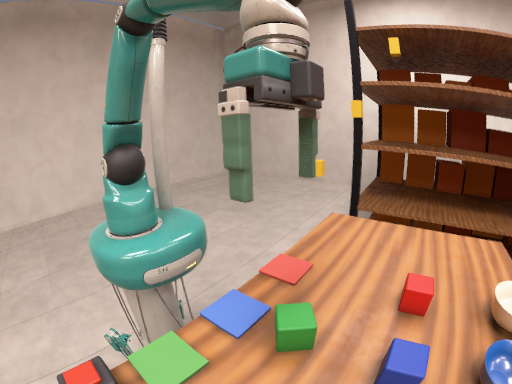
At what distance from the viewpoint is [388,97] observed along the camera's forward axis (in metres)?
1.760

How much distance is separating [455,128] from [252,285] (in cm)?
240.0

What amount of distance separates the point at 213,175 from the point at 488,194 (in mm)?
5455

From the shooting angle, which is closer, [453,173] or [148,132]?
[453,173]

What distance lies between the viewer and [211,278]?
1.704 metres

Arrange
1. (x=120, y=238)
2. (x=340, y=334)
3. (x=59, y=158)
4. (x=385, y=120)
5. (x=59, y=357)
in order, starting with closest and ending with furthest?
(x=340, y=334) → (x=120, y=238) → (x=59, y=357) → (x=385, y=120) → (x=59, y=158)

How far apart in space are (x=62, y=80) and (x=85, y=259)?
10.443ft

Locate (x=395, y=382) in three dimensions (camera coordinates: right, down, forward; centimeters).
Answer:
(16.5, 22.5, 17.6)

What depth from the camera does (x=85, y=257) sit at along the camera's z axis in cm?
188.3

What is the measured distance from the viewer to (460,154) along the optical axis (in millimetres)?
1127

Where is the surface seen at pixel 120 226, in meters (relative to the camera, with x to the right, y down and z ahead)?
(-0.344, 0.088, 0.522)

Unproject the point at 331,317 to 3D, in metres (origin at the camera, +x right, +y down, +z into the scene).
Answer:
(0.128, 0.213, 0.344)

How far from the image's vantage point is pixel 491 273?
0.338 m

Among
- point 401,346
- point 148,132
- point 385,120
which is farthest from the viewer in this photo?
point 148,132

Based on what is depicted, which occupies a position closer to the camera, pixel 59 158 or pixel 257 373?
pixel 257 373

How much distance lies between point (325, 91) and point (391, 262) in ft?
14.477

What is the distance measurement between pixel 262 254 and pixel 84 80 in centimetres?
415.7

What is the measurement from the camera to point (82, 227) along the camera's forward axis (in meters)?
2.609

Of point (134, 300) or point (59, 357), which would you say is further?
point (59, 357)

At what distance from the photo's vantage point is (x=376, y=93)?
5.369 feet

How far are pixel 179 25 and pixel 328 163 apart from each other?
4650mm

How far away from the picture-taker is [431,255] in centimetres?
47.6

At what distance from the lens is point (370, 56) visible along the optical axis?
1.789 meters
